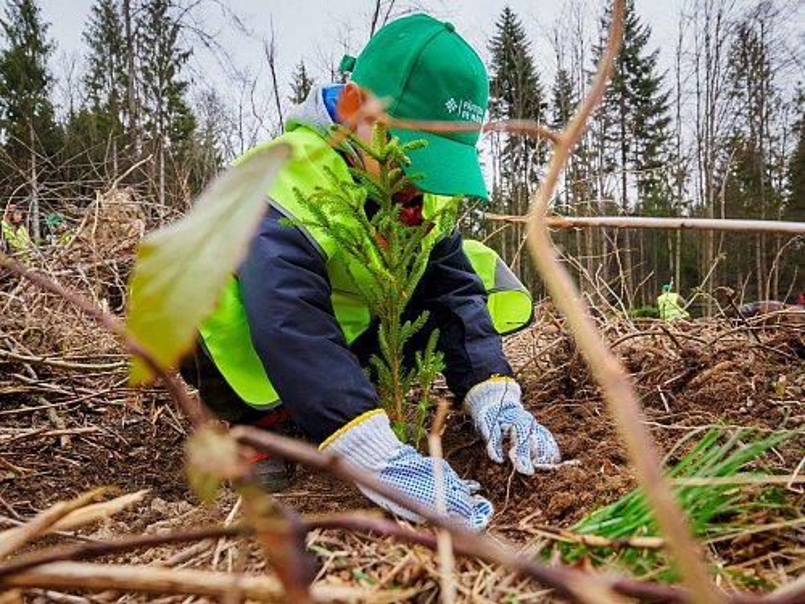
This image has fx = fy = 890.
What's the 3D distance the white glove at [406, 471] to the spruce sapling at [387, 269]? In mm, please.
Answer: 259mm
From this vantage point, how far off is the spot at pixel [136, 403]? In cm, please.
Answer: 158cm
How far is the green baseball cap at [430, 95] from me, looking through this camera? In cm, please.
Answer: 123cm
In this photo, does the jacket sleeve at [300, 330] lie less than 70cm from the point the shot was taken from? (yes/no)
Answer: No
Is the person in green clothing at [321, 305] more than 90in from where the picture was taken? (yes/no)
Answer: No
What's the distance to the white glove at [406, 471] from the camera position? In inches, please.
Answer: 42in
